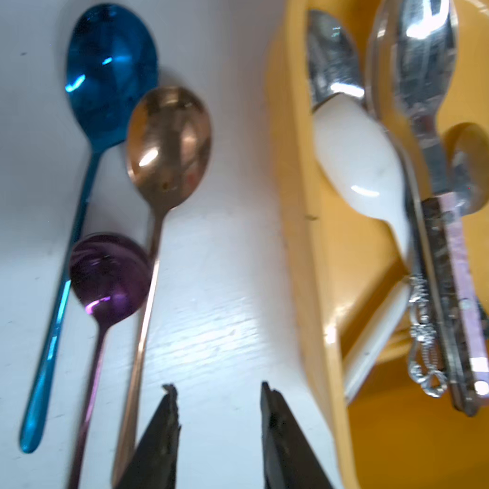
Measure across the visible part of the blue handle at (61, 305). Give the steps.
Actual size ≈ 15.6 cm
Edge pixels: (26, 453), (99, 151)
Size in the image = √((99 − 26)² + (453 − 151)²) = 311 px
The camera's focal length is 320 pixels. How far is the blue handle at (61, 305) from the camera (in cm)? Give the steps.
Depth = focal length × actual size / size in the image = 320 × 15.6 / 311 = 16.1 cm
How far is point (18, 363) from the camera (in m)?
0.163
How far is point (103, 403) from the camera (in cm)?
17.4
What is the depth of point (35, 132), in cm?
14.8
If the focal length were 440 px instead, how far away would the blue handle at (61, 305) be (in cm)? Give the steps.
Depth = focal length × actual size / size in the image = 440 × 15.6 / 311 = 22.1 cm
